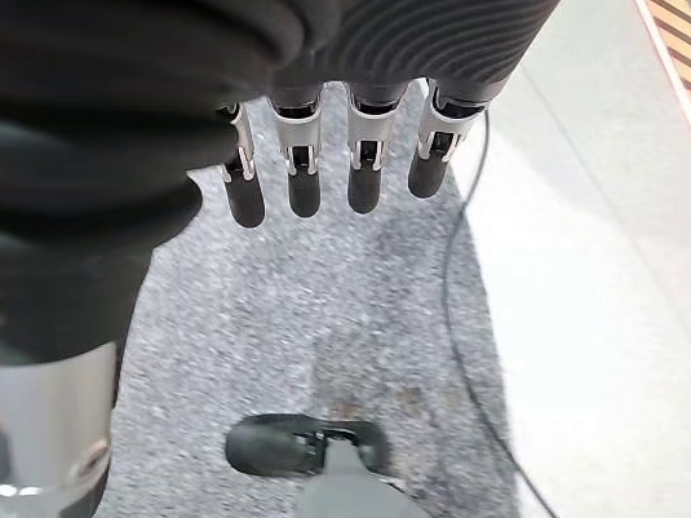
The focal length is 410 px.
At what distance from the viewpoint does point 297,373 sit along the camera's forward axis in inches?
20.19

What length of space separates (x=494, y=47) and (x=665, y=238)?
2.297 feet

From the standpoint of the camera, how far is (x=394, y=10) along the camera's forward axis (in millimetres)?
76

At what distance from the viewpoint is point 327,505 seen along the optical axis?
253mm

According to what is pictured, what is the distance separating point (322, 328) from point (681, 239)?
54.8cm

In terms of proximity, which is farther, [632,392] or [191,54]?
[632,392]

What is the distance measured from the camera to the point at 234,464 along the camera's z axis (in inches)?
18.28

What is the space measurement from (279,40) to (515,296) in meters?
0.578

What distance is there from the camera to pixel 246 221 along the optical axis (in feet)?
0.613

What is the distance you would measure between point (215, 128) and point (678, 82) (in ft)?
3.072

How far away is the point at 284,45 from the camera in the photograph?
6.6 centimetres

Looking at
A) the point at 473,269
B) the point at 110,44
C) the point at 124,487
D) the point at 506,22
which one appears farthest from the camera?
the point at 473,269

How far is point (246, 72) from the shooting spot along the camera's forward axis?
0.206 ft

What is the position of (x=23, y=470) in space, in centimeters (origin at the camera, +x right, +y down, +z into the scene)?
(-4.9, 3.2, 5.7)

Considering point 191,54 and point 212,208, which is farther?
point 212,208

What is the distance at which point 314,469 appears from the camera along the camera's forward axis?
1.470 ft

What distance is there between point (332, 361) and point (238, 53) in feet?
1.615

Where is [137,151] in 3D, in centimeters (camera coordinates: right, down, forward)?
(-2.5, -1.3, 5.1)

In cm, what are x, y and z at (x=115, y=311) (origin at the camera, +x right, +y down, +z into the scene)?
(-3.4, 0.8, 5.9)

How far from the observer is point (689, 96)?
73.4 centimetres

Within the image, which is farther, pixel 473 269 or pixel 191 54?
pixel 473 269

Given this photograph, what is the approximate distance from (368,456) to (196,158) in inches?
19.33

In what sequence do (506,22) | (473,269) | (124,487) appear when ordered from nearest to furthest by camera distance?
(506,22)
(124,487)
(473,269)
